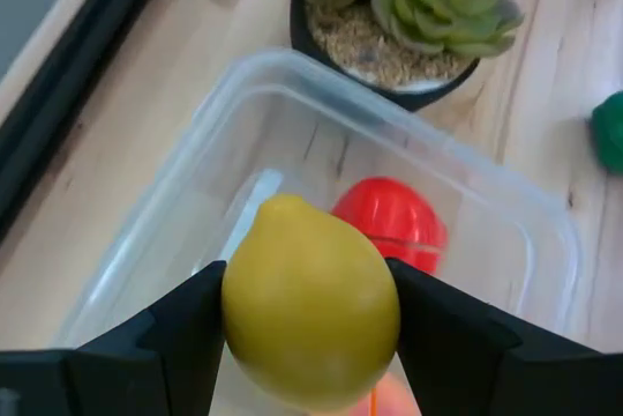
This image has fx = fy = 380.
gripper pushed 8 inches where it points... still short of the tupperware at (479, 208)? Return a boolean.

false

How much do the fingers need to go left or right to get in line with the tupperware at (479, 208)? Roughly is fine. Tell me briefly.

About 5 inches right.

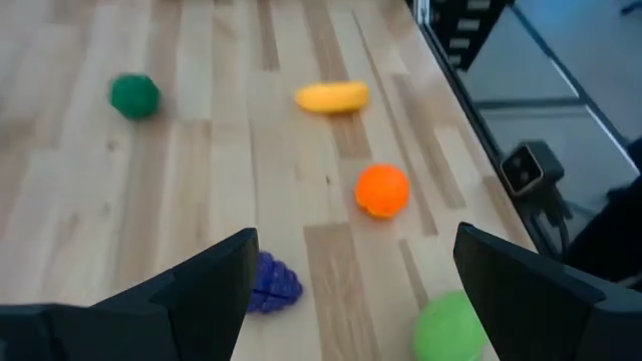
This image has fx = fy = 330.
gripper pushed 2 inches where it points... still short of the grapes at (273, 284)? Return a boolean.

true

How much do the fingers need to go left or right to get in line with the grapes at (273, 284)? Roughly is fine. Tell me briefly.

About 2 inches left.

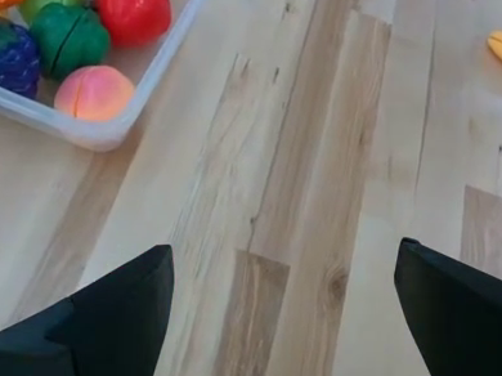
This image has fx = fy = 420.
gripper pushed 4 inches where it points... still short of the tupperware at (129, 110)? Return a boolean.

true

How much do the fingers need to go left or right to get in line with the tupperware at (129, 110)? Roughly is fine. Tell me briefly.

About 3 inches left.

